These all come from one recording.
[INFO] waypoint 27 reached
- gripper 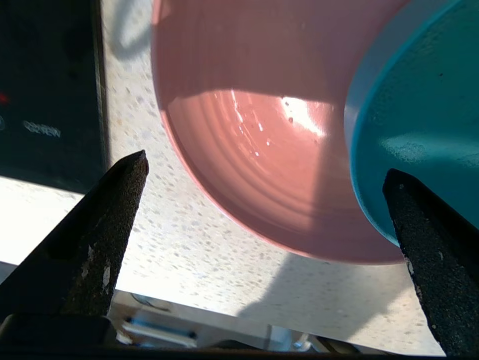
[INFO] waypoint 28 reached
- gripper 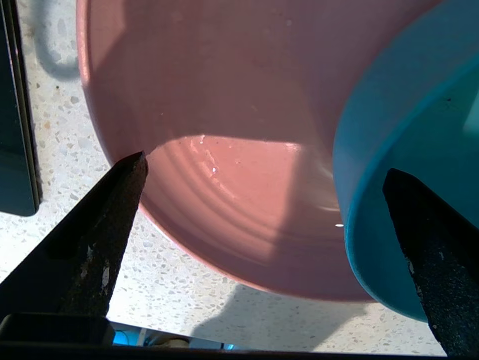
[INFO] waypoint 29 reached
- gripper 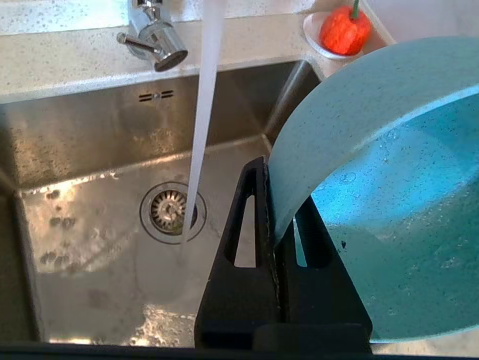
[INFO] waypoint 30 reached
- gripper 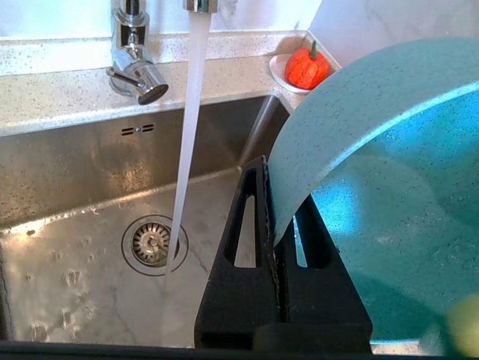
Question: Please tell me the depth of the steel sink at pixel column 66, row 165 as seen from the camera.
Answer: In camera coordinates, the steel sink at pixel column 66, row 165 has a depth of 48.9 cm.

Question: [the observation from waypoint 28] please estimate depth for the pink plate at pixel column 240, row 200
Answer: The camera sees the pink plate at pixel column 240, row 200 at a depth of 14.4 cm.

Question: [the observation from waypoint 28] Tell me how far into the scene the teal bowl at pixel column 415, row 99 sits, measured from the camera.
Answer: Along the camera's viewing axis, the teal bowl at pixel column 415, row 99 is 7.3 cm out.

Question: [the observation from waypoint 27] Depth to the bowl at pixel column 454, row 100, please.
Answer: In camera coordinates, the bowl at pixel column 454, row 100 has a depth of 14.9 cm.

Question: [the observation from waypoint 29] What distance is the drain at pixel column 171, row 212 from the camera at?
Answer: The z-distance from the camera to the drain at pixel column 171, row 212 is 59.2 cm.

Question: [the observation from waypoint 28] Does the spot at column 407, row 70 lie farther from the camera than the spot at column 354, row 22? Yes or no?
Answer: No.

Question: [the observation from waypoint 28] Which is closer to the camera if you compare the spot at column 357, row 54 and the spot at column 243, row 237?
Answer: In the depth comparison of the spot at column 357, row 54 and the spot at column 243, row 237, the closer one is the spot at column 357, row 54.

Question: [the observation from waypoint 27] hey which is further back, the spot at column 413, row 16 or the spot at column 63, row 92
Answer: Of the two, the spot at column 413, row 16 and the spot at column 63, row 92, the farther is the spot at column 63, row 92.

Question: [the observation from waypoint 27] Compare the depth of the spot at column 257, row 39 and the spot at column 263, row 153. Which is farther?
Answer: Of the spot at column 257, row 39 and the spot at column 263, row 153, the one with the larger depth is the spot at column 263, row 153.

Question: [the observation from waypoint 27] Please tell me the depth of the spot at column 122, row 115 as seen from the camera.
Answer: The camera sees the spot at column 122, row 115 at a depth of 18.2 cm.

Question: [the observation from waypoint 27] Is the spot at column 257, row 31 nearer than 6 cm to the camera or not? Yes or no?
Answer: No.

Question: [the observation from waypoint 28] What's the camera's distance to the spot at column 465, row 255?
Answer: Along the camera's viewing axis, the spot at column 465, row 255 is 7.8 cm out.

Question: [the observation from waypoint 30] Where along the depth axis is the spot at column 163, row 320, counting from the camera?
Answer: The z-distance from the camera to the spot at column 163, row 320 is 52.1 cm.

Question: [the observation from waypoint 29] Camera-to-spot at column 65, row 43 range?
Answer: From where the picture was taken, the spot at column 65, row 43 is about 43.0 cm away.

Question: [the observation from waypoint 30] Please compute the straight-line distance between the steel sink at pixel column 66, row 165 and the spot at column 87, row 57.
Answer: distance from the steel sink at pixel column 66, row 165 to the spot at column 87, row 57 is roughly 16.5 cm

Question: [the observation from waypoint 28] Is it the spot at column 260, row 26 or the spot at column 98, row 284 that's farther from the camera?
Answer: In terms of distance to the camera, between the spot at column 260, row 26 and the spot at column 98, row 284 the larger belongs to the spot at column 260, row 26.

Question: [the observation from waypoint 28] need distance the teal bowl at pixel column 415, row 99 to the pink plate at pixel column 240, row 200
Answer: The direct distance between the teal bowl at pixel column 415, row 99 and the pink plate at pixel column 240, row 200 works out to 8.6 cm.

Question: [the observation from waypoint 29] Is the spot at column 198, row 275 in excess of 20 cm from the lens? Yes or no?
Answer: Yes.

